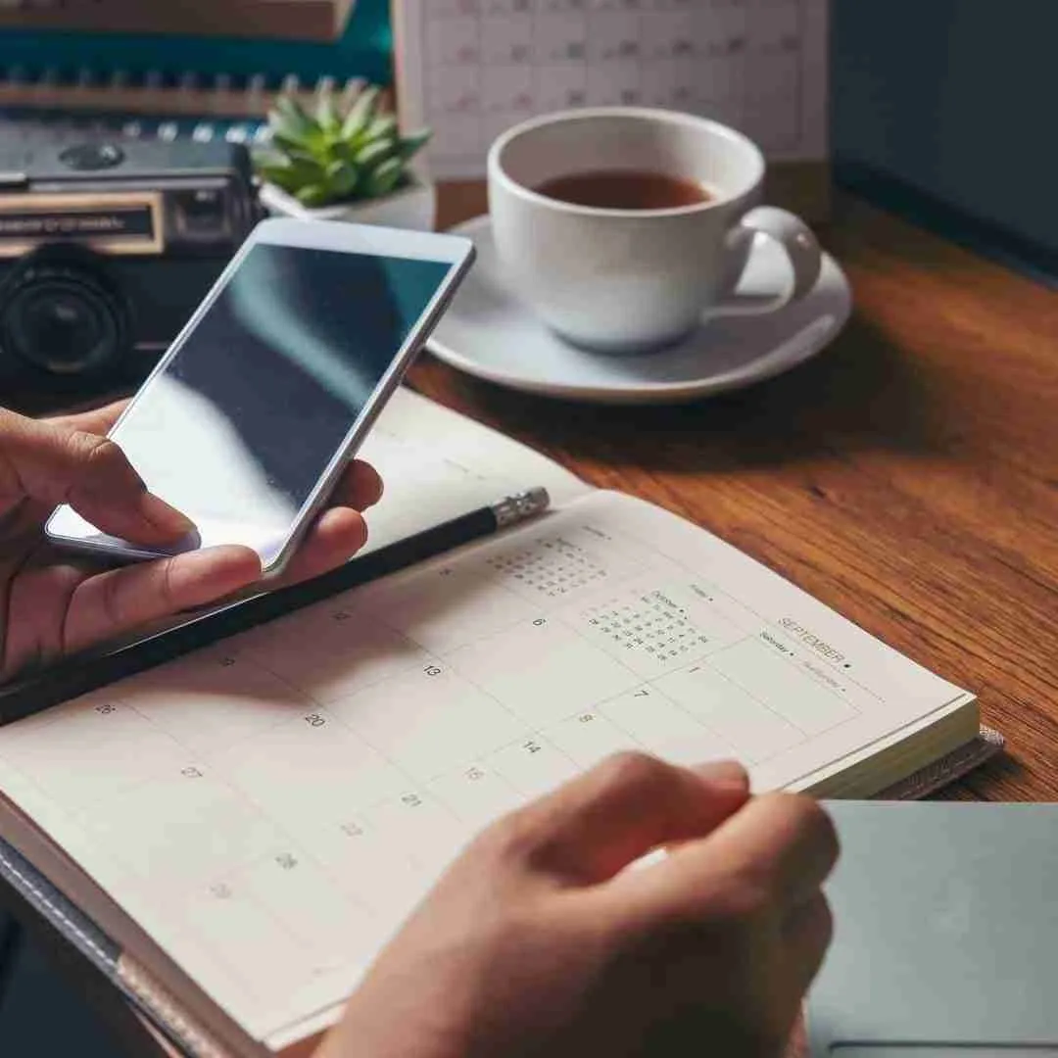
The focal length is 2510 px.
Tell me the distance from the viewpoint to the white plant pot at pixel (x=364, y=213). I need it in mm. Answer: 909 mm
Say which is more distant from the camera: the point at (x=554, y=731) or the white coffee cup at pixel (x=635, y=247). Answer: the white coffee cup at pixel (x=635, y=247)
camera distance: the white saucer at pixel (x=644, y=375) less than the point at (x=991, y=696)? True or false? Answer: false
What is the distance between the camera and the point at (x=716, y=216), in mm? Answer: 865 mm
